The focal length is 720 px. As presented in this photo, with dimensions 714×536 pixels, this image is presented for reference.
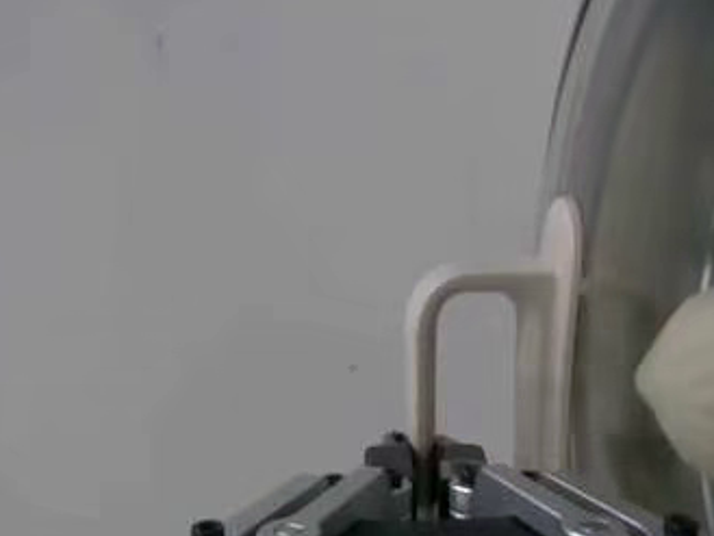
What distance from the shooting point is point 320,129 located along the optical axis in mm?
500

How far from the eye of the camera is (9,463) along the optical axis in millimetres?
532

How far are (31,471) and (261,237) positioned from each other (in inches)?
9.70

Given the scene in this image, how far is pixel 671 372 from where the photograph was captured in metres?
0.269

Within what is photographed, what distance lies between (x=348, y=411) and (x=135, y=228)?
0.199 meters

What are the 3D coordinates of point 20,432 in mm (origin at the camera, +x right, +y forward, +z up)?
(-247, 530, -121)

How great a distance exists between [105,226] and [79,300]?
0.057 metres

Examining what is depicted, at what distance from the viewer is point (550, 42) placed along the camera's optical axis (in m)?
0.495

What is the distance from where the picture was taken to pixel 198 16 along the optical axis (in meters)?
0.494

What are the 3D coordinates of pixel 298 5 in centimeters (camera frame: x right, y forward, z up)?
(-4.0, 49.3, 17.9)

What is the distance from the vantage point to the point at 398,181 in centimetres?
50.3

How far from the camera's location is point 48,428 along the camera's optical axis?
1.732 feet

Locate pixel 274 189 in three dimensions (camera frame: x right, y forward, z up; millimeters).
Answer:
(-57, 504, 54)

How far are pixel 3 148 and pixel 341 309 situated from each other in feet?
0.861

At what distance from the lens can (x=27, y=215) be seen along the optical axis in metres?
0.512

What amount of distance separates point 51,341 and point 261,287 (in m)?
0.158

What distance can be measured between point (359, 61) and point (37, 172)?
0.238m

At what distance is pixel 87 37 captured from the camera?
1.629ft
